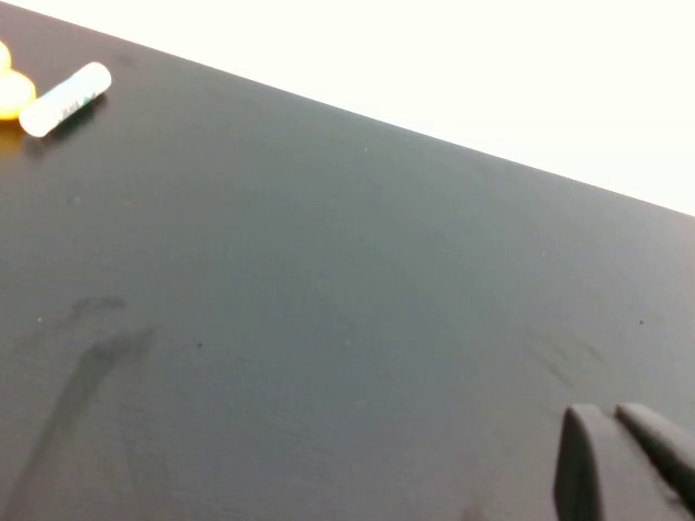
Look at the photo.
[request] the depth at point [145, 376] in centimetres? Answer in JSON.
[reply] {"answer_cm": 35.5}
[request] Could you estimate how far point [378, 246] is from the camera in centimetres? Answer in JSON.
[reply] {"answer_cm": 50.8}
[request] How much distance separates the camera from point [136, 335] in centimetres? Answer in JSON.
[reply] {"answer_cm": 37.3}
[request] Which sits in front relative to the camera, point [629, 292] or point [64, 486]? Answer in JSON.
[reply] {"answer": "point [64, 486]"}
[request] Compute the depth of point [676, 313] in camera coordinates. (in centimetres) Answer in JSON.
[reply] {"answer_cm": 57.3}
[request] Report the depth value at point [602, 441]. (in centimetres) Answer in JSON.
[reply] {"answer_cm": 9.8}
